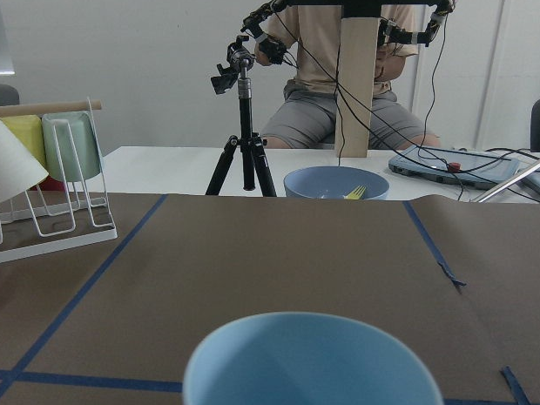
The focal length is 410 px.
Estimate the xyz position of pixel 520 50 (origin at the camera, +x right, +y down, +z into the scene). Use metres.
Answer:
(1.444, -0.875, 2.340)

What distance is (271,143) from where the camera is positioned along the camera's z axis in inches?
54.19

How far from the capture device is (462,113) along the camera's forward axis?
2.492 meters

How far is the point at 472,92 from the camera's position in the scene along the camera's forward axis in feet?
8.009

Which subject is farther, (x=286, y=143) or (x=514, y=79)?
(x=514, y=79)

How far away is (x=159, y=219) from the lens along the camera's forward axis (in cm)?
60.2

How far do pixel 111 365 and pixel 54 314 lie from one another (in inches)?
4.04

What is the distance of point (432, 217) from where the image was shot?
598mm

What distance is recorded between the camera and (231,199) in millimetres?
673

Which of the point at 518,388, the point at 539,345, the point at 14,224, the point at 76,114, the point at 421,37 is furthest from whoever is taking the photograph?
the point at 421,37

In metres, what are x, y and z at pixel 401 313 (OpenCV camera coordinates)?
(0.129, 0.110, 0.399)

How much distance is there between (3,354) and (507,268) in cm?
52.8

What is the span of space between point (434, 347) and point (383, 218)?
0.872ft

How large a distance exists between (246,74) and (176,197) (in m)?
0.236

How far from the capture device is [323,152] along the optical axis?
1.288m

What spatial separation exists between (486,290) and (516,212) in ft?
0.827

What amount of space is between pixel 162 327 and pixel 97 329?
0.060m

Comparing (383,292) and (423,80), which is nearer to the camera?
(383,292)

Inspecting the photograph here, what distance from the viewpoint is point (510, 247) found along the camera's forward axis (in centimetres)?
51.9

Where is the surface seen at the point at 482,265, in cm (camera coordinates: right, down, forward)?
(25.2, 7.4, 48.0)

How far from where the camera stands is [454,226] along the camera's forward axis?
22.72 inches

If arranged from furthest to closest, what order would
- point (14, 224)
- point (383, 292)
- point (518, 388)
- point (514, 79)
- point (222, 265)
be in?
1. point (514, 79)
2. point (14, 224)
3. point (222, 265)
4. point (383, 292)
5. point (518, 388)

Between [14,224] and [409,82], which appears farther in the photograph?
[409,82]
